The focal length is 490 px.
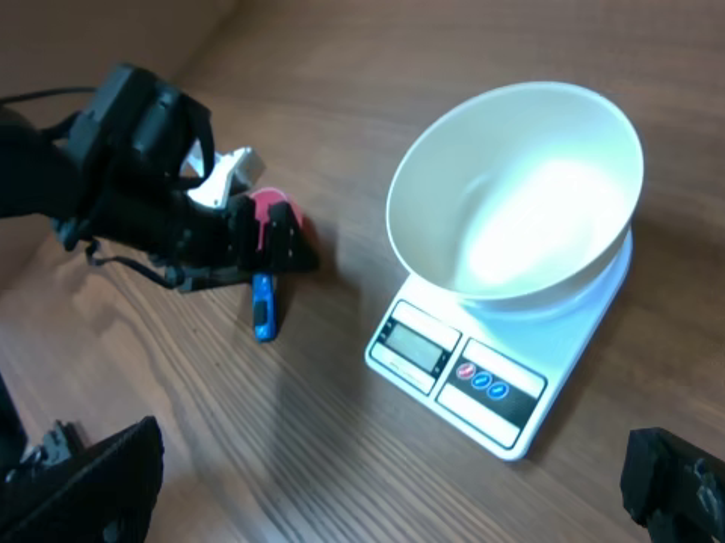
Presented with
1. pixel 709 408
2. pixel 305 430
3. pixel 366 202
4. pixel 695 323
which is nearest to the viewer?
pixel 709 408

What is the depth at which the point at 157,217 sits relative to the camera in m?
0.382

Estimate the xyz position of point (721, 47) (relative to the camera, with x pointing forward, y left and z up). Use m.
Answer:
(0.384, -0.301, 0.188)

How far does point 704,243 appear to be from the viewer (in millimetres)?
325

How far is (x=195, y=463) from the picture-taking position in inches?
18.71

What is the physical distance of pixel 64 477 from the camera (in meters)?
0.072

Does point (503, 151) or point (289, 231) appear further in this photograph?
point (289, 231)

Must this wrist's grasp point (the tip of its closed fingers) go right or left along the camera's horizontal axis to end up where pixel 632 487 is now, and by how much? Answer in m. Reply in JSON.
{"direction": "right", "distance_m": 0.046}

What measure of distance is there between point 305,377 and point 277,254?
0.117 metres

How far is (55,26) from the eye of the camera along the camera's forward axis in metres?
0.774

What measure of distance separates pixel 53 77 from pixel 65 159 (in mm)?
594

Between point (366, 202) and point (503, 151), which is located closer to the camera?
point (503, 151)

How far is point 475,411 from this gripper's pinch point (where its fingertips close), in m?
0.264

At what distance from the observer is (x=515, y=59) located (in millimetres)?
498

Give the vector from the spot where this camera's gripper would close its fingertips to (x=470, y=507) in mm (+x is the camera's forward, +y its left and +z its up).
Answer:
(236, -67, -128)

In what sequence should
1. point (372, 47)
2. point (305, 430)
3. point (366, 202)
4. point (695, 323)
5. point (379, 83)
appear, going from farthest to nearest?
point (372, 47) → point (379, 83) → point (366, 202) → point (305, 430) → point (695, 323)

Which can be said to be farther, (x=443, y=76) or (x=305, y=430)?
(x=443, y=76)

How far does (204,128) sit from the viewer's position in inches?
15.22

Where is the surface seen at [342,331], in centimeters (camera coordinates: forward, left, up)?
(45.5, 1.8, -5.5)

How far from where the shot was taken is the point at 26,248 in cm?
85.0

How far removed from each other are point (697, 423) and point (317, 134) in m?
0.493

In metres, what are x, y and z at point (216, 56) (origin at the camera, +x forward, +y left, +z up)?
(0.861, 0.249, 0.371)

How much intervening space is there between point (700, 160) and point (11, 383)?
859 millimetres

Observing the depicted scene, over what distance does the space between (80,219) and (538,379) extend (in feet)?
1.094

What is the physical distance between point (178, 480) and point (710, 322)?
18.45 inches

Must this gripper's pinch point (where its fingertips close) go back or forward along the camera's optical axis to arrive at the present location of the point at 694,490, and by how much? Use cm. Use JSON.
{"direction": "back", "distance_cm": 2.1}

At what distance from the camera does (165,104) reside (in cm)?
36.3
